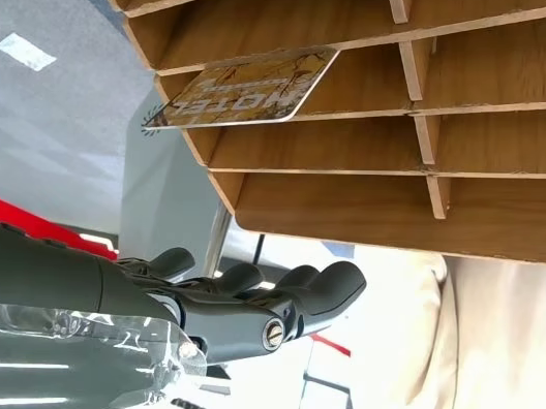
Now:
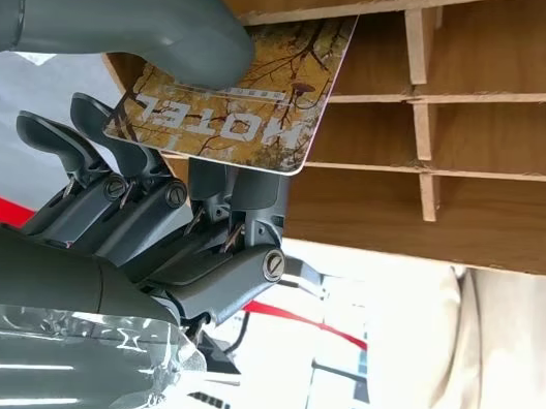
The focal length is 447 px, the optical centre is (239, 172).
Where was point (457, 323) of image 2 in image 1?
[436, 324]
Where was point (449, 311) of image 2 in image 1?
[428, 312]
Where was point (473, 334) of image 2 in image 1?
[450, 334]
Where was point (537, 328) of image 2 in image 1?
[513, 330]
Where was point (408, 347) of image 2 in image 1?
[388, 346]
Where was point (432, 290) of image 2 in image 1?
[413, 291]
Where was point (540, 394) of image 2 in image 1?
[514, 393]
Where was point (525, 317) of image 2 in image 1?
[502, 319]
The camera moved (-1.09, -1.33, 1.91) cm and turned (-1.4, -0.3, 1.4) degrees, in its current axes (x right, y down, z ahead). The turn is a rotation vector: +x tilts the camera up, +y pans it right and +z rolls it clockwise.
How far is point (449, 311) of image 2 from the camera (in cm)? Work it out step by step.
Match in image 1: (428, 312)
Lens distortion: small
Corrected for the turn = (428, 312) rotated by (1.4, 0.3, -1.4) degrees = (433, 296)
Disparity in x = 433 - 449 = -16 px
Pixels from centre = 433 - 239 = 194 px
Depth = (focal length * move right - pixels from centre * move ahead) / disparity = (447 * (-1.09) - 194 * 1.91) / (-16) = (-487.23 - 370.54) / (-16) = -857.77 / (-16) = 53.6 cm
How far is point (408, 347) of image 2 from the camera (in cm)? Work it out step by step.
Match in image 1: (388, 346)
Lens distortion: small
Corrected for the turn = (388, 346) rotated by (1.4, 0.3, -1.4) degrees = (393, 330)
Disparity in y = 330 - 347 = -17 px
Pixels from centre = 330 - 172 = 158 px
Depth = (focal length * move down - pixels from centre * move ahead) / disparity = (447 * (-1.33) - 158 * 1.91) / (-17) = (-594.51 - 301.78) / (-17) = -896.29 / (-17) = 52.7 cm
